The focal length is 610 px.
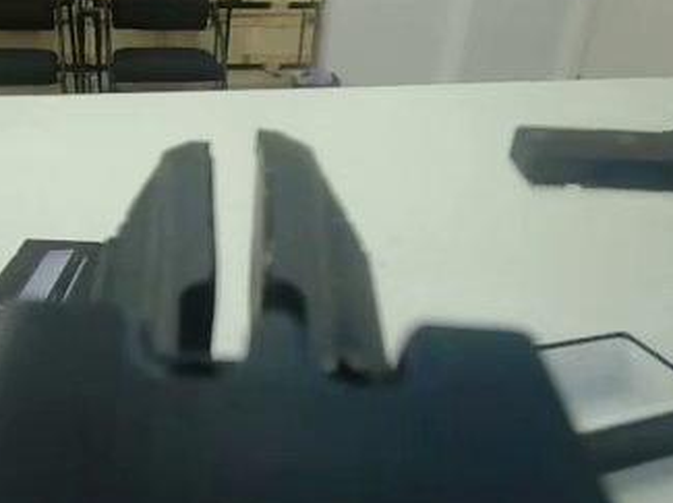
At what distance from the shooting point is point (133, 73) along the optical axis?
2215 mm

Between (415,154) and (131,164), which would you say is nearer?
(131,164)

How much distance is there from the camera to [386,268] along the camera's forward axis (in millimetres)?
359

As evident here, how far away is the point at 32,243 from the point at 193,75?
2160 millimetres

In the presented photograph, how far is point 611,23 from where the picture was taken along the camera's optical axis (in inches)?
107.50

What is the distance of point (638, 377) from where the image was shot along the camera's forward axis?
27.4cm

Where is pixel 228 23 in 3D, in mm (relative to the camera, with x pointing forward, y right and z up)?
(2580, -463, 1001)

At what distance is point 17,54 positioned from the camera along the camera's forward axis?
2.104 m

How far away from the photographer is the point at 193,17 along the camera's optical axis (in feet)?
7.854

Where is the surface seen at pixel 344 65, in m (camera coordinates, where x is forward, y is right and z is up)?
(2.736, 0.040, 0.838)

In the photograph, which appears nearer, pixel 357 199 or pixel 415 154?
pixel 357 199

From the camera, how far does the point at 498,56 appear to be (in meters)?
2.828

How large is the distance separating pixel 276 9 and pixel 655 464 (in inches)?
105.25

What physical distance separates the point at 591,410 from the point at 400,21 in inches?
105.15

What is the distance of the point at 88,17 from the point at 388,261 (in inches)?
95.11

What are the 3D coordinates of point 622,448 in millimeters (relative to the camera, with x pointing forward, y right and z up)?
(242, 99, -68)

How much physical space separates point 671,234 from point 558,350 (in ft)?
0.741

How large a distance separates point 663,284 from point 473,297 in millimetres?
115

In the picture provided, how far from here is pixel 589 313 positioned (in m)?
0.341

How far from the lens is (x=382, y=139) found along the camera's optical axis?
0.576 metres
